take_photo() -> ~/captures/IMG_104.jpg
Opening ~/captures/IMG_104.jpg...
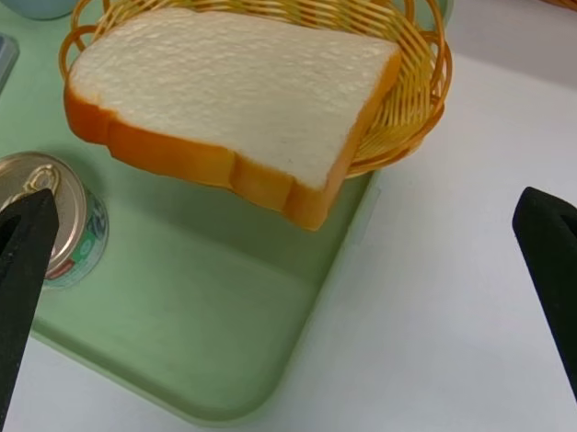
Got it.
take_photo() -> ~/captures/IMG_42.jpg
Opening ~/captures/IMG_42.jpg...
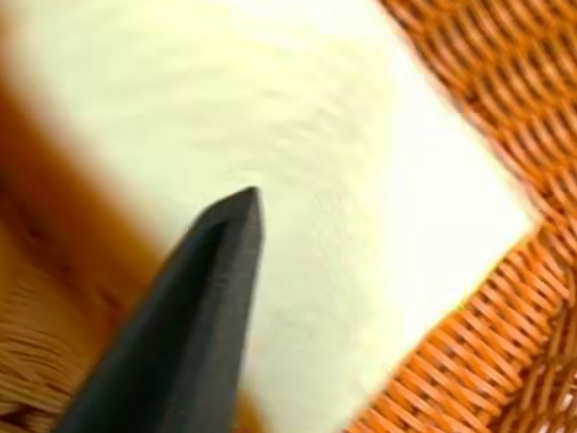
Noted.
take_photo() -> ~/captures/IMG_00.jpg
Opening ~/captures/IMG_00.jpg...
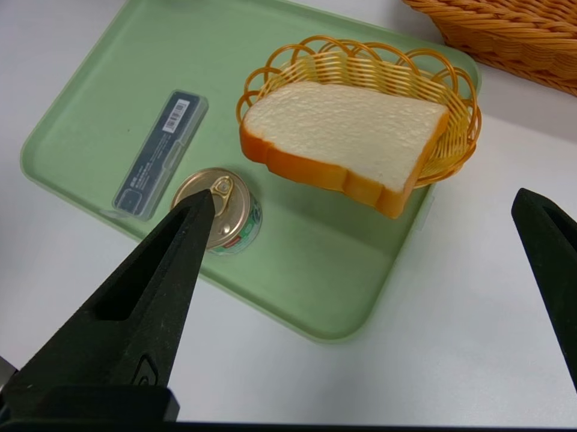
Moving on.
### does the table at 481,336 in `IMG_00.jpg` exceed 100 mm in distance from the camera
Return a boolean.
True

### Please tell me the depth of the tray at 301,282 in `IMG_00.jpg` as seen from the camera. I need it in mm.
307

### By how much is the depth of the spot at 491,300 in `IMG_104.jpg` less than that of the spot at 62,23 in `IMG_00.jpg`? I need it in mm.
194

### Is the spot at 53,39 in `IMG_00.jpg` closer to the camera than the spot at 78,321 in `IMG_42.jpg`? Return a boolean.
False

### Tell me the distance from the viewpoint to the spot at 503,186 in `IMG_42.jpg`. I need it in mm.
259

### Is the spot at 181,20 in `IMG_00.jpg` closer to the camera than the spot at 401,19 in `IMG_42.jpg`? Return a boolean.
False

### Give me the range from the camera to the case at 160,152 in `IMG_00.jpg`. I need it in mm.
363

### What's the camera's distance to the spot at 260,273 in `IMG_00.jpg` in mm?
318

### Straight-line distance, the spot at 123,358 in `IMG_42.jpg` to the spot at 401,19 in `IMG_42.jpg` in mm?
181

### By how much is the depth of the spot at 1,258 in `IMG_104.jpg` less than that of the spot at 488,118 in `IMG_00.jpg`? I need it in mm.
219

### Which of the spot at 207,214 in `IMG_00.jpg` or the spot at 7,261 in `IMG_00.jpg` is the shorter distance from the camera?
spot at 207,214 in `IMG_00.jpg`

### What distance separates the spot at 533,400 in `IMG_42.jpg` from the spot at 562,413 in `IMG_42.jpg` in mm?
13

